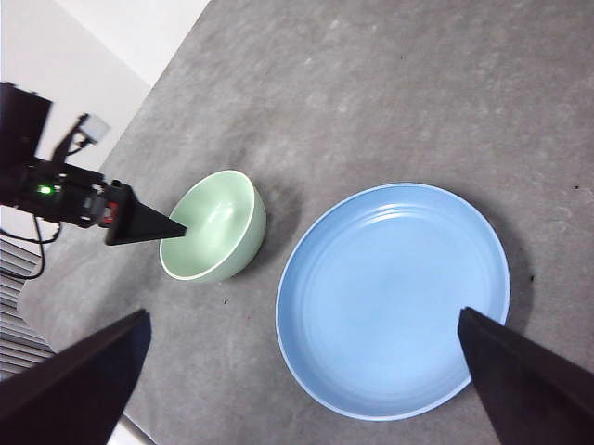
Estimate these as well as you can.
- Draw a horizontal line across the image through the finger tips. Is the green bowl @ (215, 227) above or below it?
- In the image, the green bowl @ (215, 227) is above the finger tips.
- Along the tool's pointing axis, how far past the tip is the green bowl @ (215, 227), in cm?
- The green bowl @ (215, 227): 38.9 cm.
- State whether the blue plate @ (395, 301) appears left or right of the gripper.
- Confirmed: right.
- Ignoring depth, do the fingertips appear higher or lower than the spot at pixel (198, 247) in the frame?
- In the frame, the fingertips appear lower than the spot at pixel (198, 247).
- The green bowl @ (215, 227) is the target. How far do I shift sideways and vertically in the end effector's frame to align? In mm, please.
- Move 113 mm to the left and 128 mm down.
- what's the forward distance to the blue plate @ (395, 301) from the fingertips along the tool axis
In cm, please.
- 19.6 cm more.
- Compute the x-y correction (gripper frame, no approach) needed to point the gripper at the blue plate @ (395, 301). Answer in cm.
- The in-plane displacement from the gripper axis to the blue plate @ (395, 301) amounts to 7.5 cm to the right and 11.6 cm down.
